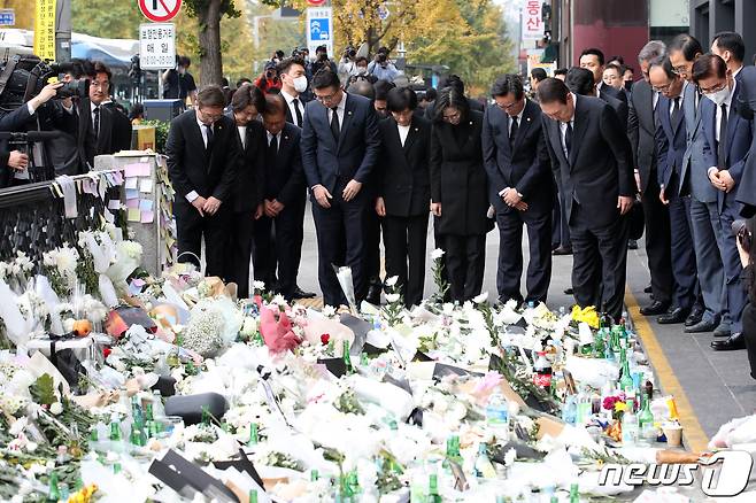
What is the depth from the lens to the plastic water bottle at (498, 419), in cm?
785.4
